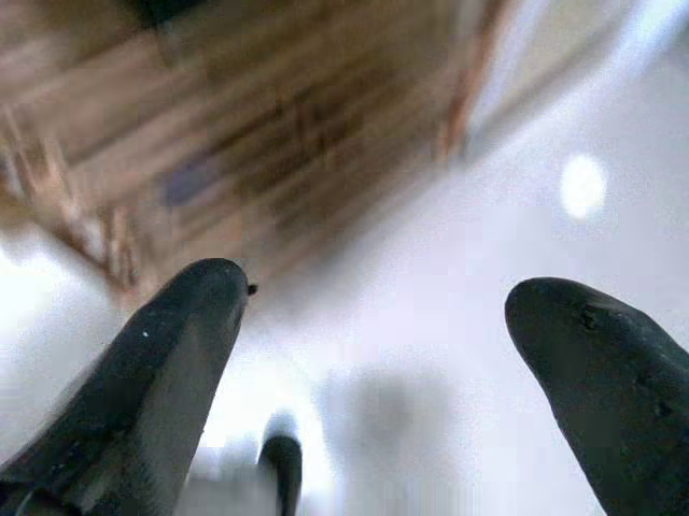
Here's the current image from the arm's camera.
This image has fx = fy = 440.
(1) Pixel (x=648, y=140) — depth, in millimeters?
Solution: 828
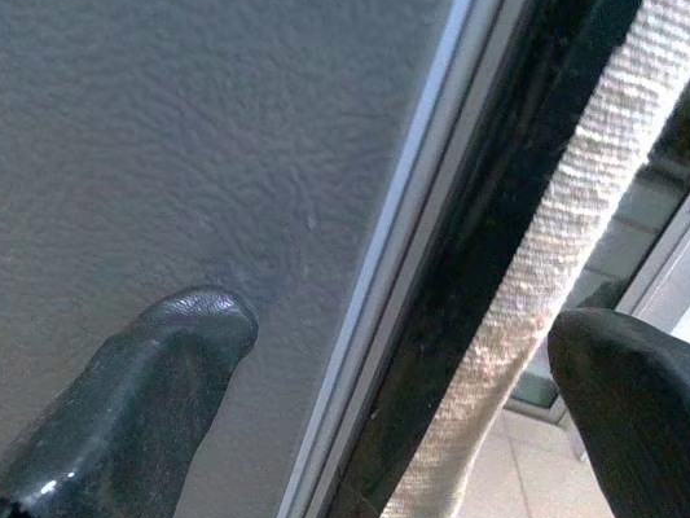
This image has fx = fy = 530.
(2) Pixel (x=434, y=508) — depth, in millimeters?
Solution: 116
